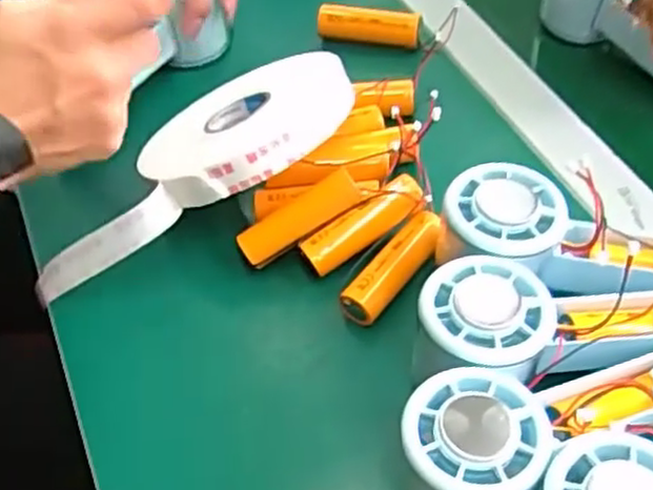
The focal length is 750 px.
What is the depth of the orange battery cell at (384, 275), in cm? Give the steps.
Edge pixels: (439, 217), (347, 319)
True span ≈ 7.2 cm
Span in the image = √((439 − 347)² + (319 − 217)²) = 137 px
Depth = focal length × true span / span in the image = 750 × 7.2 / 137 = 39.4 cm
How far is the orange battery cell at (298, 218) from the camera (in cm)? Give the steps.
Edge pixels: (242, 255), (355, 180)
True span ≈ 7.3 cm
Span in the image = √((355 − 242)² + (255 − 180)²) = 136 px
Depth = focal length × true span / span in the image = 750 × 7.3 / 136 = 40.3 cm
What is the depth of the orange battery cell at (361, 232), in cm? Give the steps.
Edge pixels: (308, 263), (420, 187)
True span ≈ 7.2 cm
Span in the image = √((420 − 308)² + (263 − 187)²) = 135 px
Depth = focal length × true span / span in the image = 750 × 7.2 / 135 = 40.0 cm
